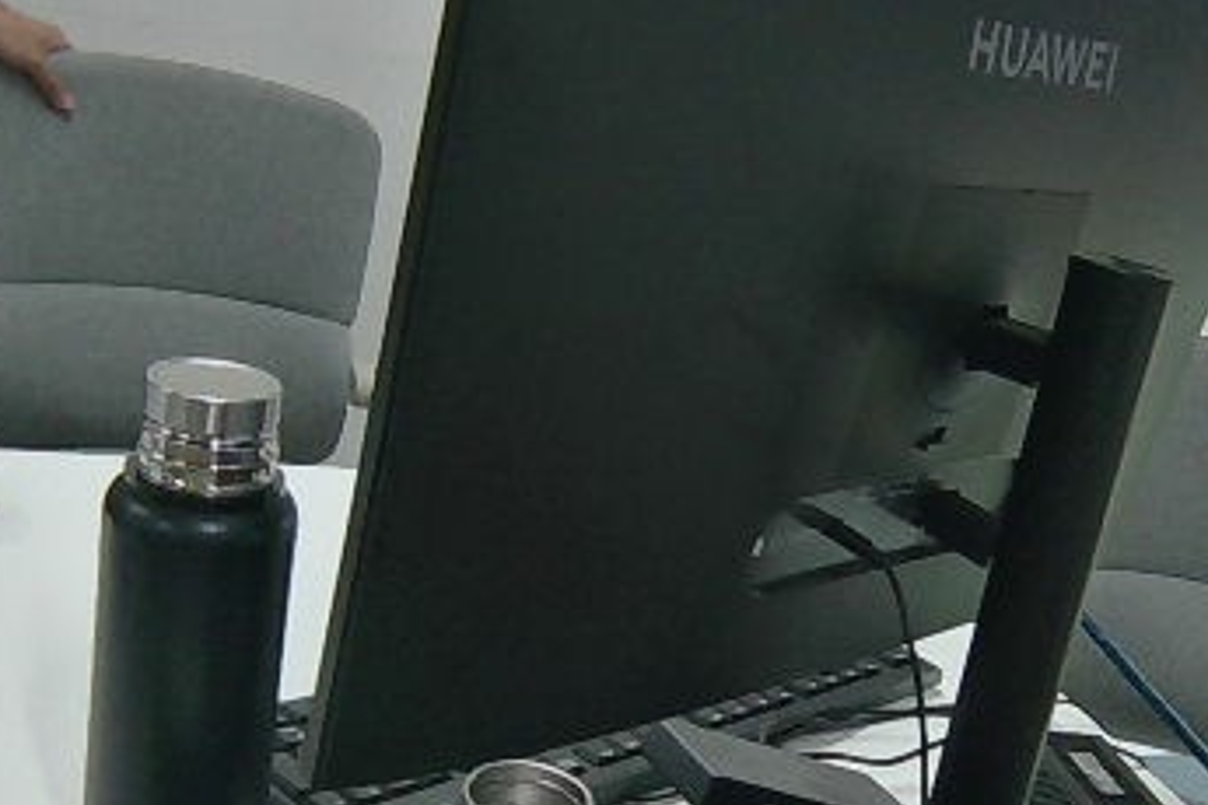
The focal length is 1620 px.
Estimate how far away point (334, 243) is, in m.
1.907
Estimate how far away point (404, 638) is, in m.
0.516
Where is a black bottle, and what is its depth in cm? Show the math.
Pixel: (194, 544)
Endpoints: (95, 618), (280, 631)
Apparent size = √((280 - 95)² + (631 - 618)²) = 185 px
Actual size ≈ 6.7 cm
Depth = focal length · actual size / apparent size = 1620 · 6.7 / 185 = 58.7 cm
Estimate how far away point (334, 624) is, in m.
0.505
